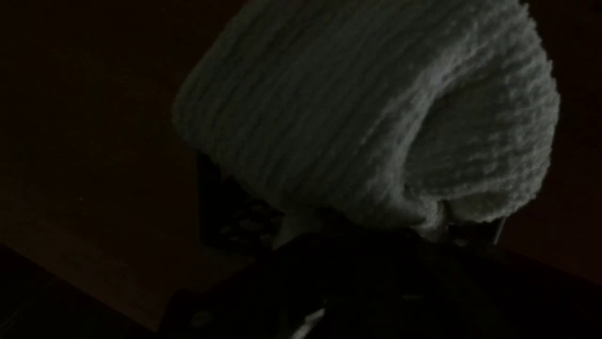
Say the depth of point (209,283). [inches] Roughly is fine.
It's roughly 14 in from the lens.
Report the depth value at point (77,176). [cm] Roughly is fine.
Looks like 35 cm.
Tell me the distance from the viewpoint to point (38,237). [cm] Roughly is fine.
Looks like 40 cm.
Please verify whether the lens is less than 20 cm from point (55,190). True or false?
False
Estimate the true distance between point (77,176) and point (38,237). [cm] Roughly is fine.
About 11 cm, straight-line.
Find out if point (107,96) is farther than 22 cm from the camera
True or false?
True
